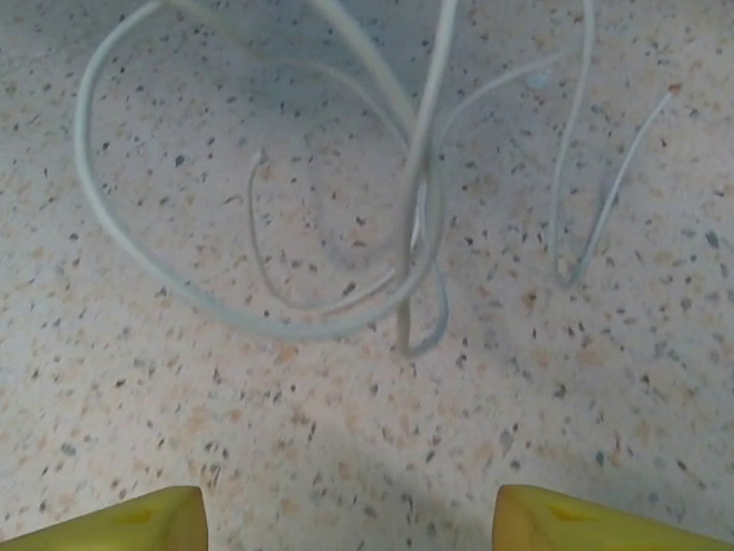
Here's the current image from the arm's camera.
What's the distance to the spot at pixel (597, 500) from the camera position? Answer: 12.6 cm.
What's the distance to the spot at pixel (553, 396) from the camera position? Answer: 13.8 cm.
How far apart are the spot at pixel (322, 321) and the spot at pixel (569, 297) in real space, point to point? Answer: 6.4 cm.
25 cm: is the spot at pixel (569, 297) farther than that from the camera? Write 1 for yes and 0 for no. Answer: 0
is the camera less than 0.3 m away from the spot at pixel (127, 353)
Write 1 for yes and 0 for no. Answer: 1
